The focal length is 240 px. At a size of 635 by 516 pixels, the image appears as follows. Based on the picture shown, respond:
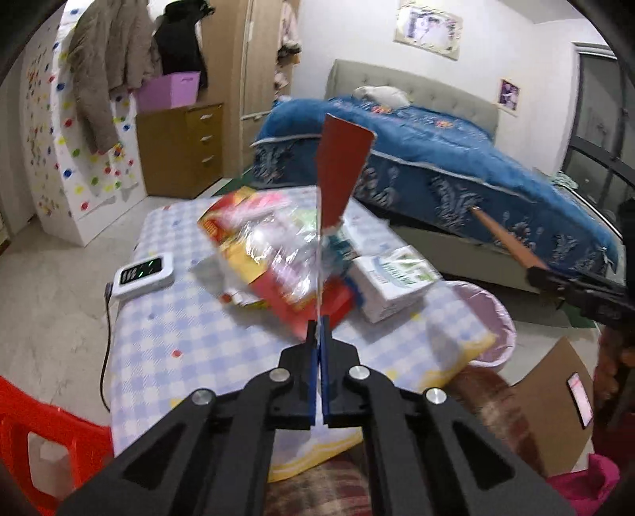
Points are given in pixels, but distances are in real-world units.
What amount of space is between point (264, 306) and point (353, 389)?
0.688 ft

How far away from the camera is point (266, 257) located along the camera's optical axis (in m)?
0.259

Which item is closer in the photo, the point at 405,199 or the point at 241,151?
the point at 405,199

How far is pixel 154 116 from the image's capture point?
3.302 feet

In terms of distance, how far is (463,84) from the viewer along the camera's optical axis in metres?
1.734

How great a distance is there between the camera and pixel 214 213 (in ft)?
0.922

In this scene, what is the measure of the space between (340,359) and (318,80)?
282.5 centimetres

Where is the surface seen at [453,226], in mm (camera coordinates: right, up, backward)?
(433, 132, -685)

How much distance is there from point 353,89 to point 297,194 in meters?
2.181

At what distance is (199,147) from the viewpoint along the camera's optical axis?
4.071 feet

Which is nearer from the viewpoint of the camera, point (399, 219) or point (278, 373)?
point (278, 373)

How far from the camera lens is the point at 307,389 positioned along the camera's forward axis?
0.248 ft

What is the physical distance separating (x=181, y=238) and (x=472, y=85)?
3.071 meters

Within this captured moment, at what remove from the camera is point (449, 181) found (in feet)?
1.956

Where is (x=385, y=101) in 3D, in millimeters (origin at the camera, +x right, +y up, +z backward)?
(596, 1444, -1694)

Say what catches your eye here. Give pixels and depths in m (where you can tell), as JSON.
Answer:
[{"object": "red plastic stool", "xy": [58, 424]}, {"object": "checked table", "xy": [179, 318], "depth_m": 0.243}, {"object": "cable", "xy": [108, 331]}, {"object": "white box", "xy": [397, 278], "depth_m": 0.268}, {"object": "red card panel", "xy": [341, 167]}, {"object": "cardboard box", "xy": [556, 397]}]

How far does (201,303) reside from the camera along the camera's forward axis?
0.264m

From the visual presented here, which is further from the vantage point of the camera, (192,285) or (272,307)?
(192,285)
